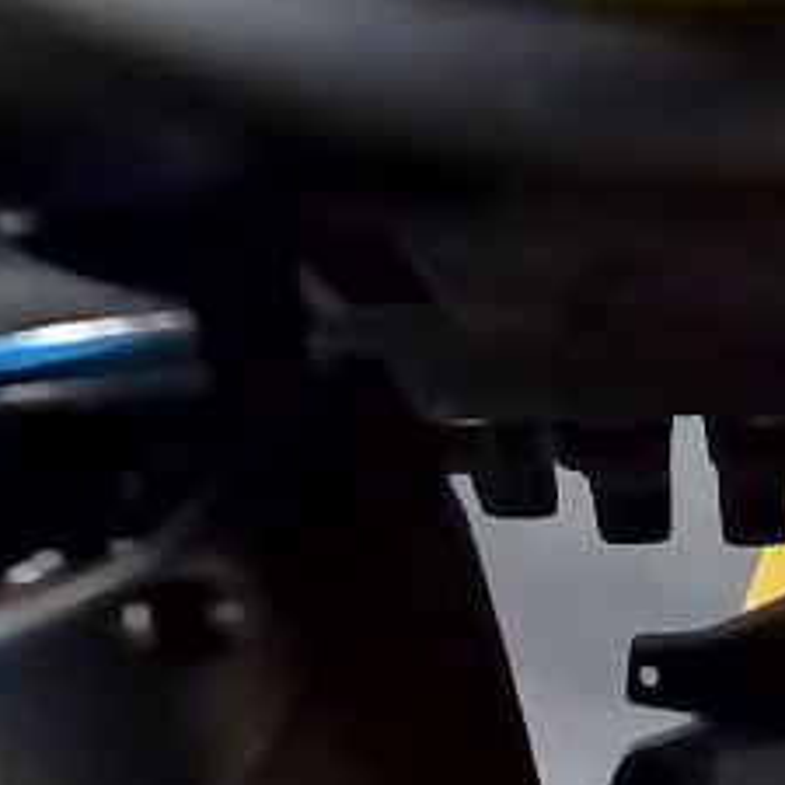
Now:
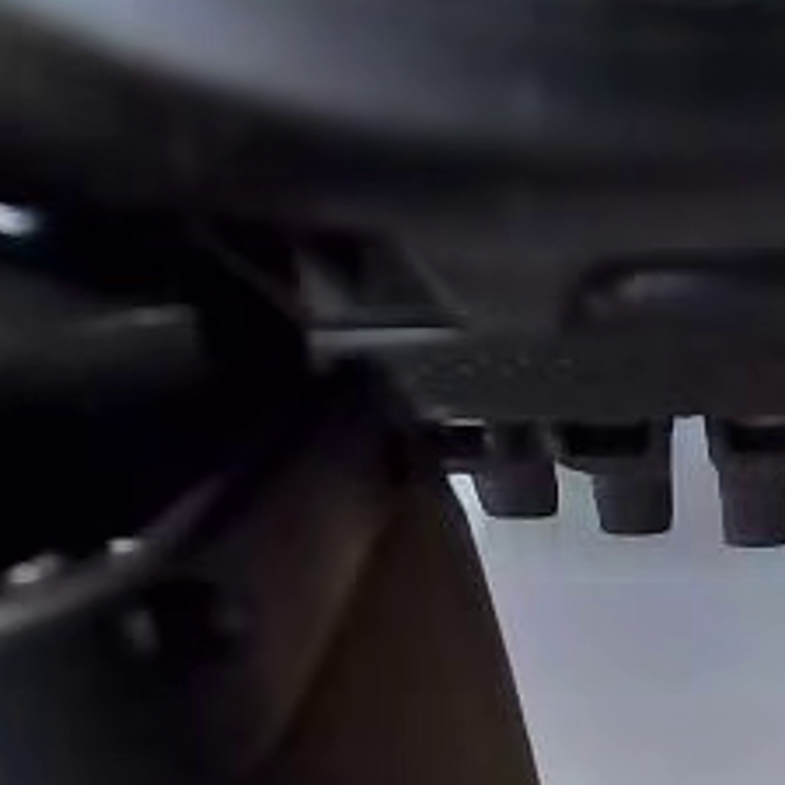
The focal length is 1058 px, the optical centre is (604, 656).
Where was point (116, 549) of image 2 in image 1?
on the gripper
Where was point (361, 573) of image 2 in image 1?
on the gripper
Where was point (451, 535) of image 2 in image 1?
on the gripper
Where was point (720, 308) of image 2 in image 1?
on the gripper
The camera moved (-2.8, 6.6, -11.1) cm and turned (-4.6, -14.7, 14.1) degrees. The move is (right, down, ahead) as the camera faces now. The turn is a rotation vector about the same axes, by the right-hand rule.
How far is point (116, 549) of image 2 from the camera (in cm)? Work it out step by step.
In image 1: it moves with the camera, so can't triangulate
Depth by eye ≈ 4.7 cm
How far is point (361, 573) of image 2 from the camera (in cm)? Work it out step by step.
In image 1: it moves with the camera, so can't triangulate
Depth by eye ≈ 6.0 cm
